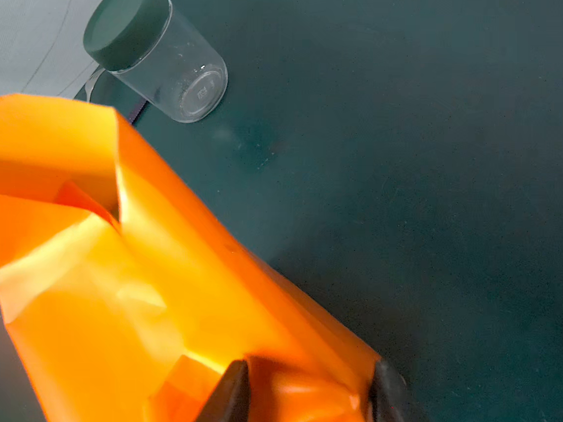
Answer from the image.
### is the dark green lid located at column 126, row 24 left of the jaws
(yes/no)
yes

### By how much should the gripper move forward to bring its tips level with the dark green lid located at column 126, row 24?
I'd say 242 millimeters.

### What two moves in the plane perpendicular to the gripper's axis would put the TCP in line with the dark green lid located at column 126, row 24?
It's 147 millimeters left and 84 millimeters up in the gripper's frame.

